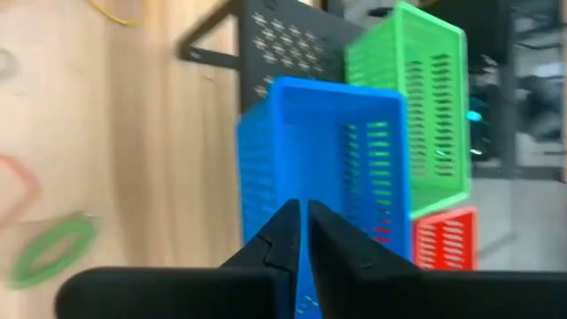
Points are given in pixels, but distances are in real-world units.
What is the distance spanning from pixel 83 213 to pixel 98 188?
24 millimetres

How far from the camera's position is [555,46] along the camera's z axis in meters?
1.906

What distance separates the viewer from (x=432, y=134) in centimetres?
29.1

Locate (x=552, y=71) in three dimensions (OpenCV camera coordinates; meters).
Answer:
(1.831, -0.604, 1.918)

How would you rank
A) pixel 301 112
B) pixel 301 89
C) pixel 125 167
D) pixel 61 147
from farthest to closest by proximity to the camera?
pixel 125 167
pixel 61 147
pixel 301 112
pixel 301 89

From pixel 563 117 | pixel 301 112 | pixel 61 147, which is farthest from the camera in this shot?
pixel 563 117

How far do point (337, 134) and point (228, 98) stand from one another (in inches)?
5.91

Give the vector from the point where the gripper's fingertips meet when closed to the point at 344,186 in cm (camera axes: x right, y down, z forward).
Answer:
(4.2, 0.3, 13.1)

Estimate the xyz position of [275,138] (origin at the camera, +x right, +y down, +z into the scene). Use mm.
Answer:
(-3, -11, 140)

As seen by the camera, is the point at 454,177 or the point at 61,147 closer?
the point at 61,147

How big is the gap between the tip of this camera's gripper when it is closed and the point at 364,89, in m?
0.092

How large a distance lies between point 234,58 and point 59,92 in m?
0.173

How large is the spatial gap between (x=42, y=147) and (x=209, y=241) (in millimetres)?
173

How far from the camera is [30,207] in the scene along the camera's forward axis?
22.2 cm

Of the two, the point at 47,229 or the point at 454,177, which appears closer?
the point at 47,229

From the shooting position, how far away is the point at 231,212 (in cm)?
33.1

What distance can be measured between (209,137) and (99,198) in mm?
119

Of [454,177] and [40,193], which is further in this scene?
[454,177]

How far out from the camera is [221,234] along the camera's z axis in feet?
1.060

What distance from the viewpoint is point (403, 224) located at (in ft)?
0.665

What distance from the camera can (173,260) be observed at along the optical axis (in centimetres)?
29.0

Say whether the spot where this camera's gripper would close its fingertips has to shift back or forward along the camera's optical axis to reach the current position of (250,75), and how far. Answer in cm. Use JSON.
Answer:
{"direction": "forward", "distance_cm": 7.7}

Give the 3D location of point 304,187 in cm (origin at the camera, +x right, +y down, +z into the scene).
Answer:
(1.7, 2.0, 21.4)

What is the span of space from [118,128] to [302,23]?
0.186 metres

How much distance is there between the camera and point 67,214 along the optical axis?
0.777 feet

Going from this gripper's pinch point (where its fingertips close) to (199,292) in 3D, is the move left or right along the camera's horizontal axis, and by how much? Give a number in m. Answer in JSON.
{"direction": "left", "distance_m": 0.020}

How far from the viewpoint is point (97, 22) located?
250 millimetres
